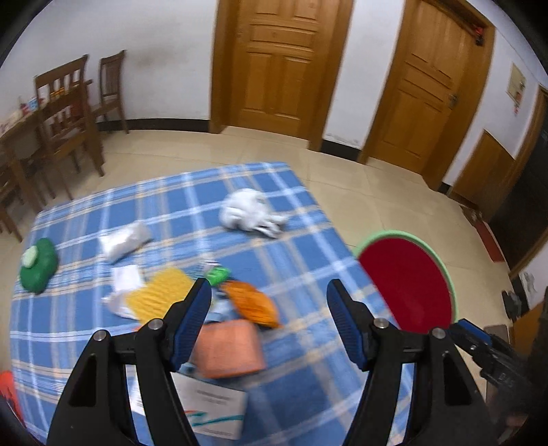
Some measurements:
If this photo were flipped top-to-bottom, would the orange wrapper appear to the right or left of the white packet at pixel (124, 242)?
right
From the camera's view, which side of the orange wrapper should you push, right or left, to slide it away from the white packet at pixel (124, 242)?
left
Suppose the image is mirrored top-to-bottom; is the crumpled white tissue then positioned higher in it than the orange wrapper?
no
